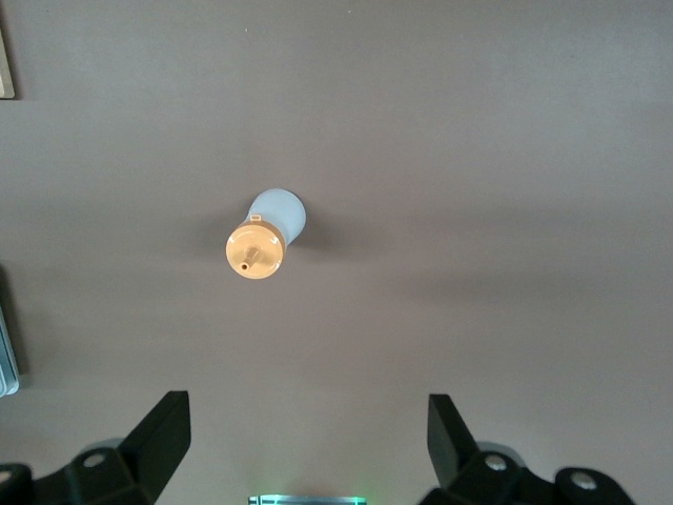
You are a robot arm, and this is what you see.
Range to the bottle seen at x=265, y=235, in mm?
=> 370 millimetres
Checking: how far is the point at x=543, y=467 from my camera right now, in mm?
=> 656 millimetres
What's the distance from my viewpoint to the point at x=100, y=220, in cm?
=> 52.9 centimetres
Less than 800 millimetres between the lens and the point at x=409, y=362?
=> Yes
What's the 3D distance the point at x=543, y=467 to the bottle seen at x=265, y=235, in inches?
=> 24.1 inches
